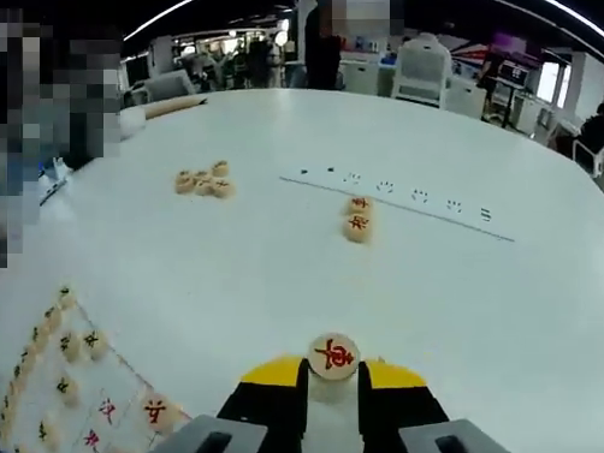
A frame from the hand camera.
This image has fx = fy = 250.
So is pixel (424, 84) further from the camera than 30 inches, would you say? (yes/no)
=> yes
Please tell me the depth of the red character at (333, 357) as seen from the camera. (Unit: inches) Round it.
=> approx. 4 inches
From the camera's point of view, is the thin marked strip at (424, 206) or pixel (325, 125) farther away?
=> pixel (325, 125)
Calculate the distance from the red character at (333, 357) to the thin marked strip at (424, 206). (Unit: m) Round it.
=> approx. 0.21 meters
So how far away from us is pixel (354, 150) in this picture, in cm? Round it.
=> approx. 38 centimeters
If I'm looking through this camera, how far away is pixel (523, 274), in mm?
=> approx. 172 millimeters
